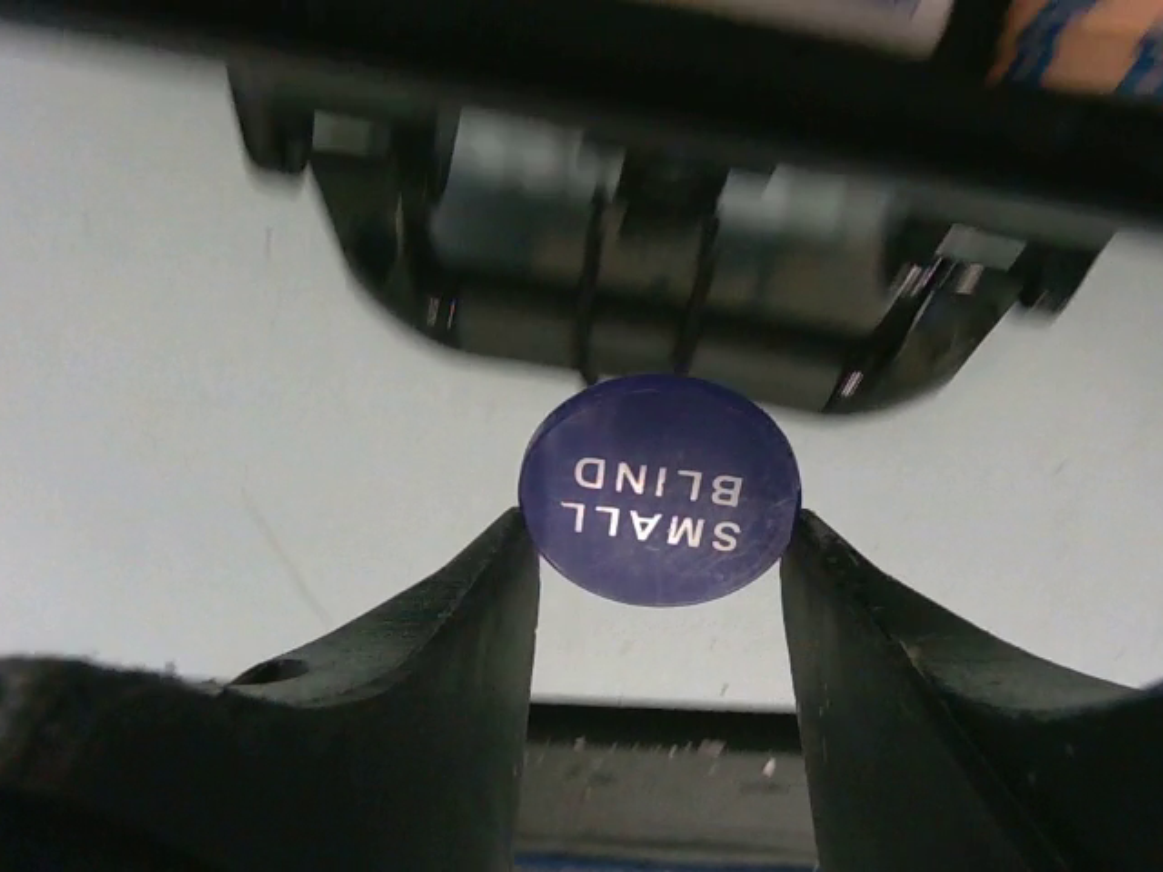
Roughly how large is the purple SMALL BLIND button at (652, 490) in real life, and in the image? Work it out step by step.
True size: about 4.7 cm
Opposite edges: (518, 490), (800, 490)
Size in the image = 800 - 518 = 282 px
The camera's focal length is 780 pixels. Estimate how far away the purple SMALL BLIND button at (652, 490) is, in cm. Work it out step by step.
Distance from the camera = focal length * true size / size in the image = 780 * 4.7 / 282 = 13.0 cm
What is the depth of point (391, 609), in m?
0.097
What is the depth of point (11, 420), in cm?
21.6
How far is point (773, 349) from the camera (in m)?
0.175
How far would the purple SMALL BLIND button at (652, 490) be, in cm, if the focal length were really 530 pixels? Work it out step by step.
Distance from the camera = focal length * true size / size in the image = 530 * 4.7 / 282 = 8.8 cm
